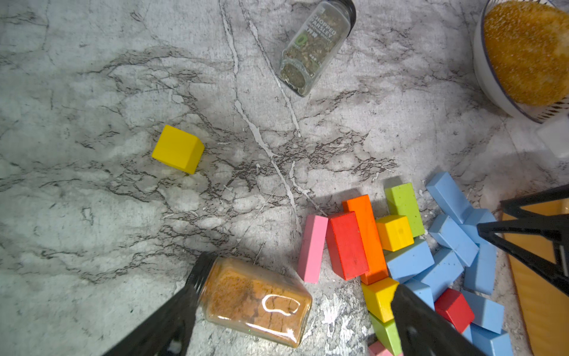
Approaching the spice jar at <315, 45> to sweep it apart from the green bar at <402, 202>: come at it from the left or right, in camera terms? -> Right.
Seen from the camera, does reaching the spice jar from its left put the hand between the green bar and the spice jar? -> No.
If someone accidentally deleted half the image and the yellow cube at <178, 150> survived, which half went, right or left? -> Right.
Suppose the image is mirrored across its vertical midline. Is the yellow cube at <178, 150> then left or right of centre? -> Right.
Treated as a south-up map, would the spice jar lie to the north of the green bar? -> No.
